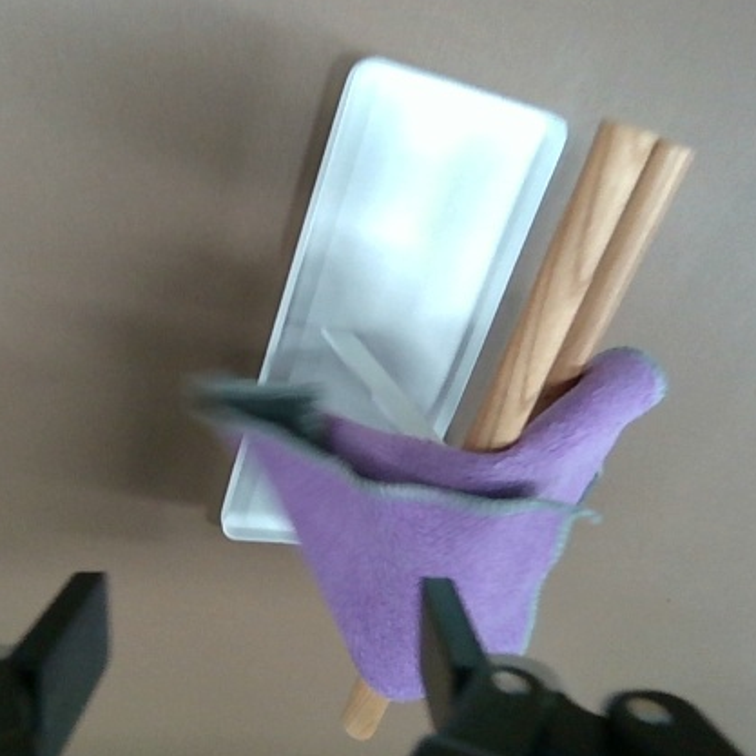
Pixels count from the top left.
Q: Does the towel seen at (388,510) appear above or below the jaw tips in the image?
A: The towel seen at (388,510) appears above the jaw tips in the image.
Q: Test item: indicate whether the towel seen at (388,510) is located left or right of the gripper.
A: I'd say right.
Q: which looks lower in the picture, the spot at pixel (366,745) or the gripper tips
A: The spot at pixel (366,745) is lower in the picture.
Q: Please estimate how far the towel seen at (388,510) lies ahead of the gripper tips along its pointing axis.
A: 62 mm or so.
